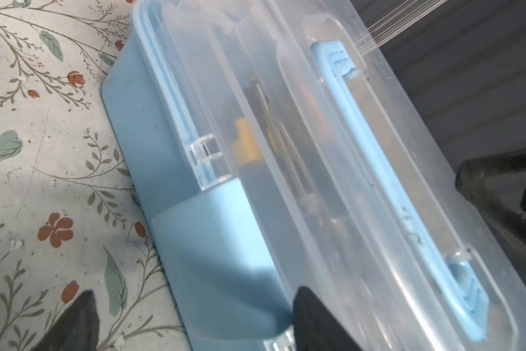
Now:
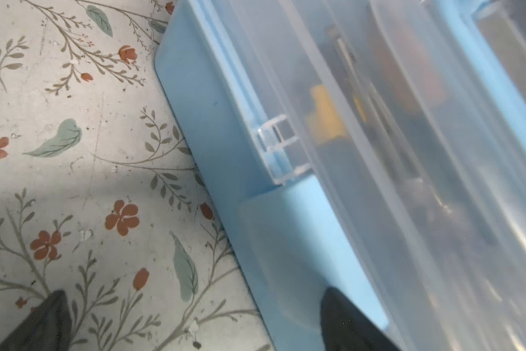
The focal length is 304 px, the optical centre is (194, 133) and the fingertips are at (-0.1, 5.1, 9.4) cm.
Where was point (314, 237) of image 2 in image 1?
[234, 233]
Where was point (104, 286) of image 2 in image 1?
[30, 297]
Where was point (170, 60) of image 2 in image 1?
[117, 88]
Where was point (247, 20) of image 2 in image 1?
[189, 59]
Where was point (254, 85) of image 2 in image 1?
[190, 111]
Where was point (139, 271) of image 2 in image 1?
[69, 284]
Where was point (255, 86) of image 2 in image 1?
[191, 112]
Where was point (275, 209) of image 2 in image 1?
[200, 210]
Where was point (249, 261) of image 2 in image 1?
[176, 275]
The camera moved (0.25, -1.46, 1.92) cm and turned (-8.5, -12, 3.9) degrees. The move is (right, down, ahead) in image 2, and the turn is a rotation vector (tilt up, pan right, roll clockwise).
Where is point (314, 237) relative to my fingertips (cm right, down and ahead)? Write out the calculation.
Same point in image 1: (234, 233)
Lens distortion: small
Corrected for the turn = (234, 233) rotated by (8.5, 12, -3.9) degrees = (304, 184)
Parallax in y = 184 − 237 = -53 px
Pixels from centre = 184 − 133 = 51 px
Depth = (focal length × move down − pixels from centre × move ahead) / parallax = (304 × (-1.46) − 51 × 1.92) / (-53) = (-443.84 − 97.92) / (-53) = -541.76 / (-53) = 10.2 cm
Right of the camera ≈ 4.0 cm
Down from the camera ≈ 3.3 cm
Offset = (right, down, depth) − fingertips = (4.0, 3.3, 10.2) − (-0.1, 5.1, 9.4) = (4.1, -1.8, 0.8) cm
Is that point where the fingertips would close? maybe
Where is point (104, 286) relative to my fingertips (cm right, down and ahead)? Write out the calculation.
Same point in image 1: (30, 297)
Lens distortion: small
Corrected for the turn = (30, 297) rotated by (8.5, 12, -3.9) degrees = (120, 240)
Parallax in y = 240 − 286 = -46 px
Pixels from centre = 240 − 133 = 107 px
Depth = (focal length × move down − pixels from centre × move ahead) / parallax = (304 × (-1.46) − 107 × 1.92) / (-46) = (-443.84 − 205.44) / (-46) = -649.28 / (-46) = 14.1 cm
Right of the camera ≈ -4.2 cm
Down from the camera ≈ 6.6 cm
Offset = (right, down, depth) − fingertips = (-4.2, 6.6, 14.1) − (-0.1, 5.1, 9.4) = (-4.1, 1.5, 4.7) cm
Is that point where the fingertips would close? no
